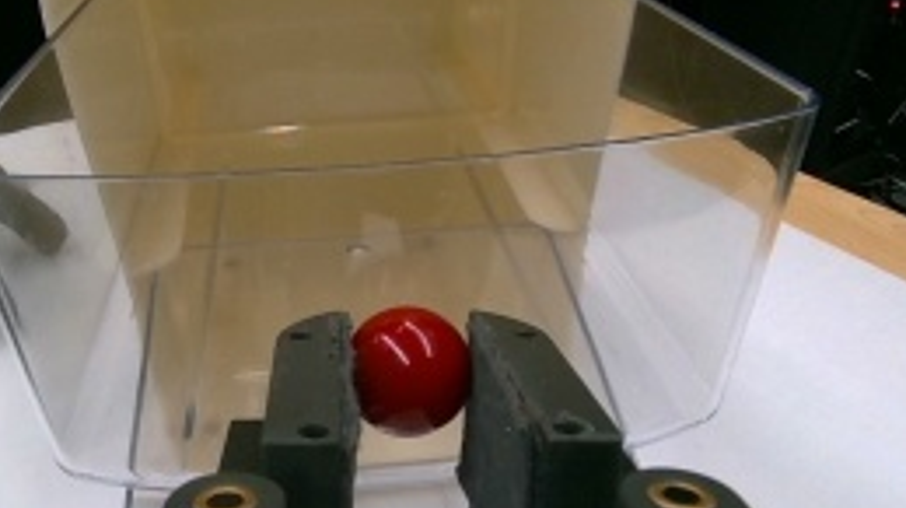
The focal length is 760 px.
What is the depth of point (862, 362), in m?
0.317
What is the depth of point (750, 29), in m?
1.605
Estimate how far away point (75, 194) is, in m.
0.146
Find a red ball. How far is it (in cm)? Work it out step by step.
Position in the image: (411, 362)
Edge pixels: (411, 306), (411, 436)
Size in the image = 436 − 306 = 130 px
Real size ≈ 1.8 cm
Depth = focal length × real size / size in the image = 760 × 1.8 / 130 = 10.5 cm
